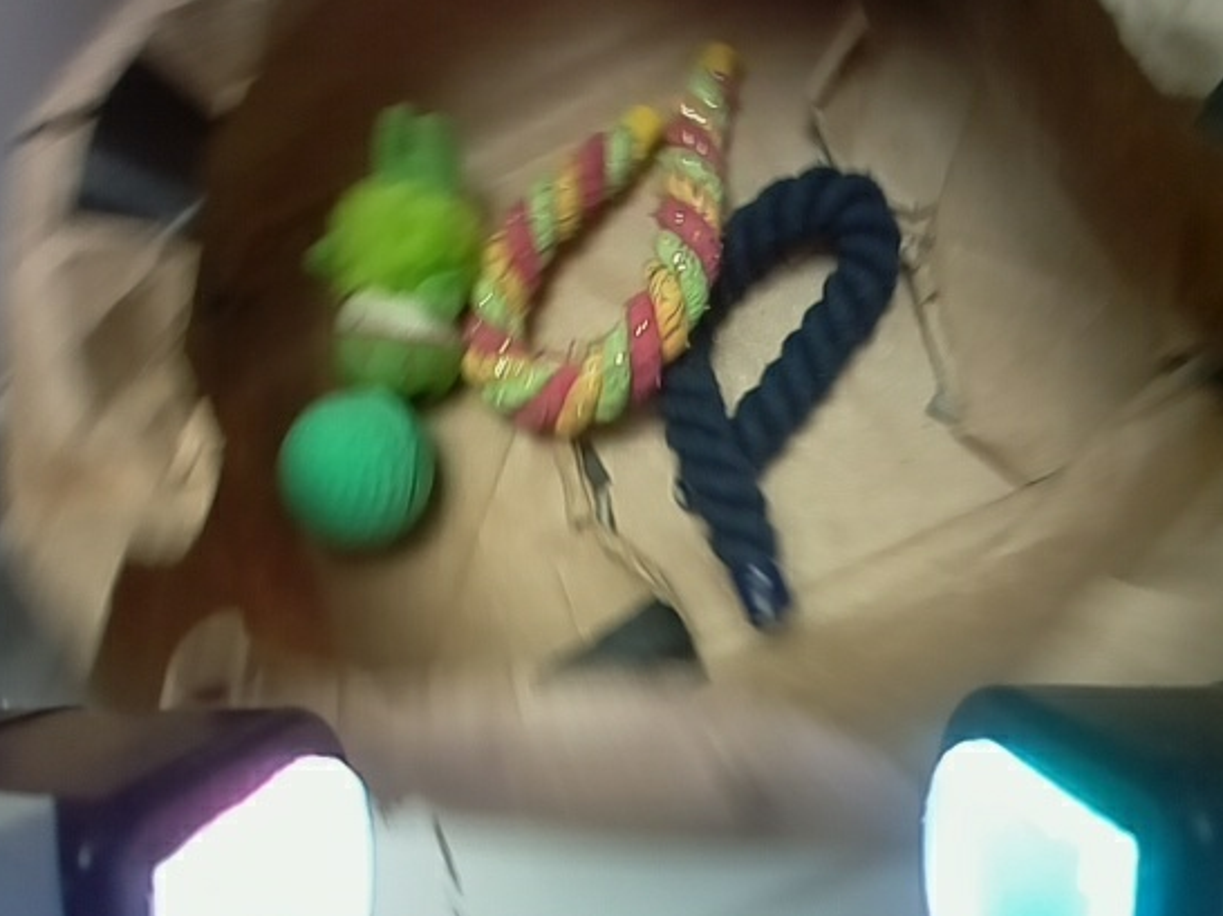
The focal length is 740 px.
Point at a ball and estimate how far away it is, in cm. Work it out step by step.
Location: (359, 466)
Edges: (303, 413), (414, 524)
Apparent span = √((414 − 303)² + (524 − 413)²) = 157 px
Physical span ≈ 4.1 cm
Distance from the camera = focal length × physical span ÷ apparent span = 740 × 4.1 ÷ 157 = 19.3 cm
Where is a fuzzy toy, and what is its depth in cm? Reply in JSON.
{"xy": [395, 249], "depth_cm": 19.0}
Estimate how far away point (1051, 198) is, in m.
0.196
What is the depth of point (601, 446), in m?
0.211
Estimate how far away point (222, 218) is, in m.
0.198
